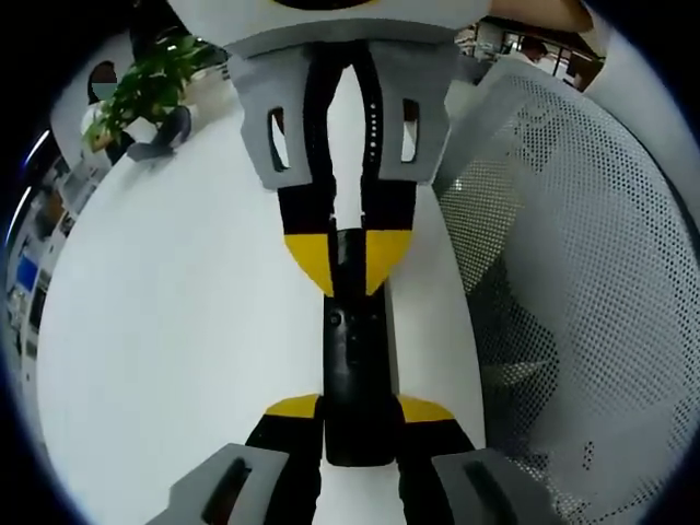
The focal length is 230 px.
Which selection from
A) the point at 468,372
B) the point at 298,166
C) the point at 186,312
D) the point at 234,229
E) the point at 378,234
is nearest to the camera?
the point at 298,166

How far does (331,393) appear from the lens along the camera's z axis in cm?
12.4

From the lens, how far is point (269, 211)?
7.79 inches

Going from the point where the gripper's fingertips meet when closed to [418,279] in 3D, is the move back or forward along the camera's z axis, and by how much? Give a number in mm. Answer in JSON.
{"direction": "forward", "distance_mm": 38}

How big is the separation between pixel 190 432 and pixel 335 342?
0.450ft

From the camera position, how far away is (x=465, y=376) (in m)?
0.130

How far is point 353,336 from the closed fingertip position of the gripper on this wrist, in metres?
0.022

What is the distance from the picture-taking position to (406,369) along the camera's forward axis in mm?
134

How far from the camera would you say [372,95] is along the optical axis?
0.234 ft

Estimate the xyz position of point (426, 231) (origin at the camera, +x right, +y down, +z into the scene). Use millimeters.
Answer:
(53, -41, 182)

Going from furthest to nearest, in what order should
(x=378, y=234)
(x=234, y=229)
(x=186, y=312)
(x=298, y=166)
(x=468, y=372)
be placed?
(x=234, y=229), (x=186, y=312), (x=468, y=372), (x=378, y=234), (x=298, y=166)

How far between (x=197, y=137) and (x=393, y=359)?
54.6cm

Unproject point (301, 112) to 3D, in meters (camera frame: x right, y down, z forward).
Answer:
(-0.023, -0.064, 0.068)

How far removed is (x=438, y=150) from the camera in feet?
0.267

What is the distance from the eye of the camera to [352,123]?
0.281 meters

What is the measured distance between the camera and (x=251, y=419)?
119 millimetres

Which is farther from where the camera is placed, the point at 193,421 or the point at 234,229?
the point at 234,229

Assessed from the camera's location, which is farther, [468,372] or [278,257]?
[278,257]

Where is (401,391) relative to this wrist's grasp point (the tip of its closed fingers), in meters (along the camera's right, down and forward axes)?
(0.027, 0.016, 0.004)

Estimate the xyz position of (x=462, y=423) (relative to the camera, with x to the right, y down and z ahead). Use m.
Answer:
(0.063, 0.090, 0.116)

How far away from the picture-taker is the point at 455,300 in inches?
6.09

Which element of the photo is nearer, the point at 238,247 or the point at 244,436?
the point at 244,436

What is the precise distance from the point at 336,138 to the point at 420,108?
0.751 ft

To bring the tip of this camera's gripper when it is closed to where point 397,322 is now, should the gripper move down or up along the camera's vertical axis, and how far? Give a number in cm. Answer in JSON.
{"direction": "up", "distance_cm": 2.4}

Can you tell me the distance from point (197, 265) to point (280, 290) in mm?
95

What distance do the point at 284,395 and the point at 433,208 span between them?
0.190m

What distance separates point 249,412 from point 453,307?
0.156 m
